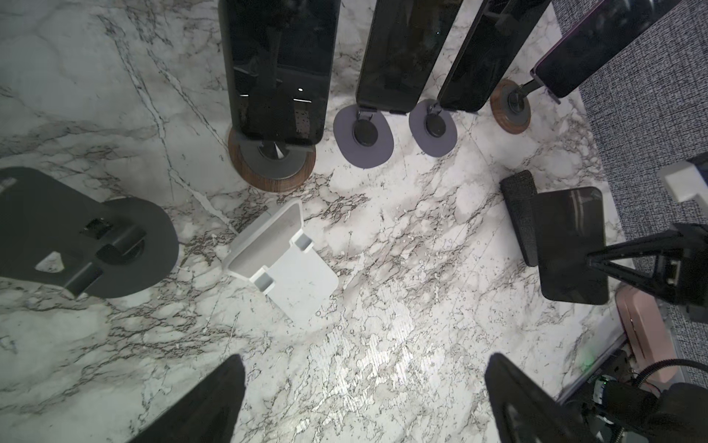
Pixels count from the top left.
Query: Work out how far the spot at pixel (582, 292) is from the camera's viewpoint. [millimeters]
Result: 341 millimeters.
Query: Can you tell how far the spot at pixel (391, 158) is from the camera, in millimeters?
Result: 343 millimeters.
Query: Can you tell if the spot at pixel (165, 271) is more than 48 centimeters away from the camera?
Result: No.
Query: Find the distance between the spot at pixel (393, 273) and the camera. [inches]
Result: 12.7 inches.
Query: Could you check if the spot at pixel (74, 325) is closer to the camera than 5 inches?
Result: No.
